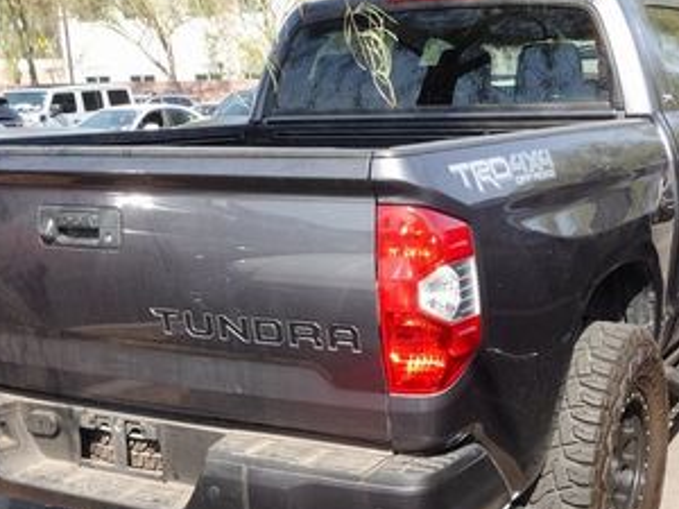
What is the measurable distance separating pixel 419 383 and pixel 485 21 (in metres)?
2.26

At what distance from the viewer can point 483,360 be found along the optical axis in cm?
236

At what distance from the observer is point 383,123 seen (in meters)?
4.25

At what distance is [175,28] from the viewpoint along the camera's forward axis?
3744 millimetres

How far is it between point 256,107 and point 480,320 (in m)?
2.65

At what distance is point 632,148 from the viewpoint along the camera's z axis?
3.24 meters

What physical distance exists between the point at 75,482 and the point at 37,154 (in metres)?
0.92

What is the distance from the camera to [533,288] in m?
2.54

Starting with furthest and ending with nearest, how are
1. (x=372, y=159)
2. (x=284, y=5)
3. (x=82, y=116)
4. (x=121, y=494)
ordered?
1. (x=82, y=116)
2. (x=284, y=5)
3. (x=121, y=494)
4. (x=372, y=159)

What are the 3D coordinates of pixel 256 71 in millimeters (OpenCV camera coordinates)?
(-290, -657, 3620)

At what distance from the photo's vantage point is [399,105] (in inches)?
168

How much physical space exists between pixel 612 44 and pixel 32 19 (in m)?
4.49

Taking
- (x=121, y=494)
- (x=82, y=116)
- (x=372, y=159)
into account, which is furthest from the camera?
(x=82, y=116)

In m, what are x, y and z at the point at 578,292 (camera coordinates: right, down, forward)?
(0.71, 0.11, 2.78)

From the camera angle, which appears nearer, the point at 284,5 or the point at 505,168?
the point at 505,168

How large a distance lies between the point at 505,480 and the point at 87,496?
1158 millimetres

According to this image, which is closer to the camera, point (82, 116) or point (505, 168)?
point (505, 168)

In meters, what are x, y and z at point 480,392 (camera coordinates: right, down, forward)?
(0.36, 0.35, 2.37)

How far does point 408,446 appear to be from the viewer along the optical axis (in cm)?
229

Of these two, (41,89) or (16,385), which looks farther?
(41,89)

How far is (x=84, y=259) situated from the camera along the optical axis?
8.66ft

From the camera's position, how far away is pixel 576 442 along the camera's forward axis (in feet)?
9.02

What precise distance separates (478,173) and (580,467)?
96 centimetres
